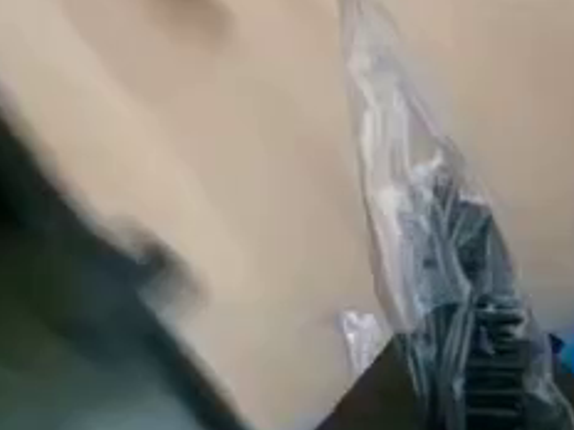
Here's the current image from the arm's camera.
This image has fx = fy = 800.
1. Depth of pixel 310,176 from the viewer?
[A] 42.9 centimeters
[B] 15.5 centimeters
[C] 25.8 centimeters
[D] 71.3 centimeters
[C]
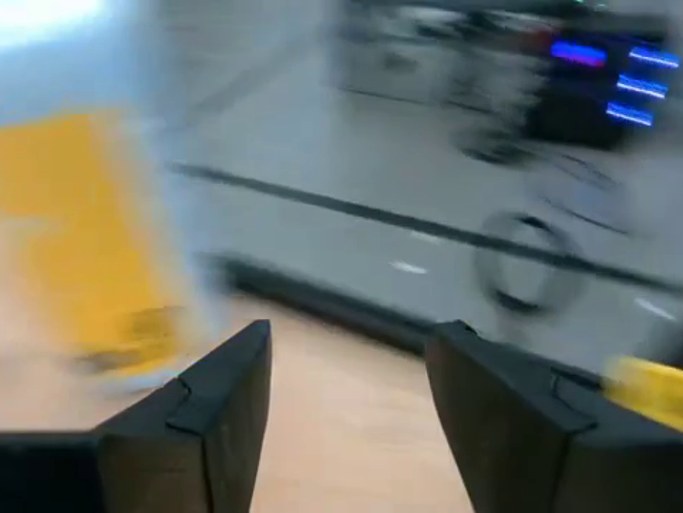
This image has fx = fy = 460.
2. Depth of pixel 134,180 from the viewer?
[A] 20.1 centimeters
[B] 35.1 centimeters
[A]
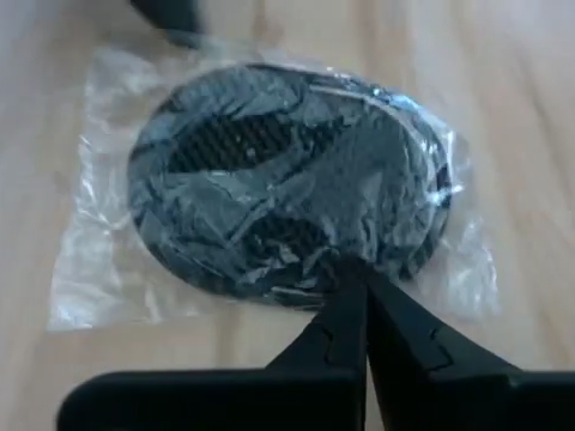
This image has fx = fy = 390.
3. Depth of pixel 344,152 from the viewer?
[A] 6.7 centimeters
[B] 12.4 centimeters
[B]
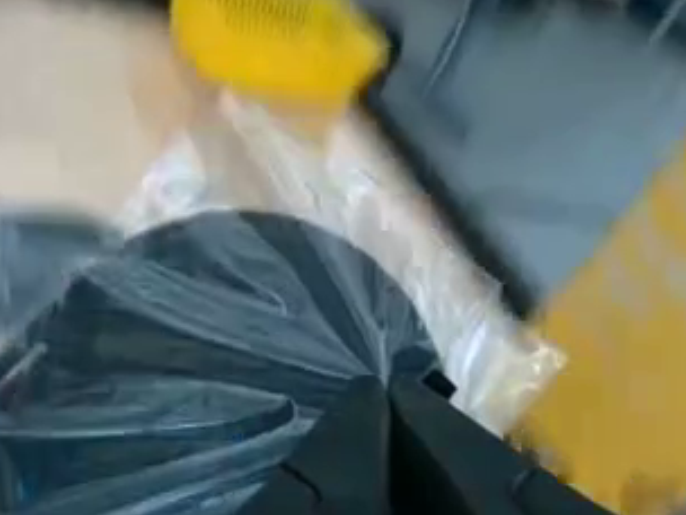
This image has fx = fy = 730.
4. Depth of pixel 450,419 from the viewer?
[A] 14.9 centimeters
[B] 8.8 centimeters
[B]
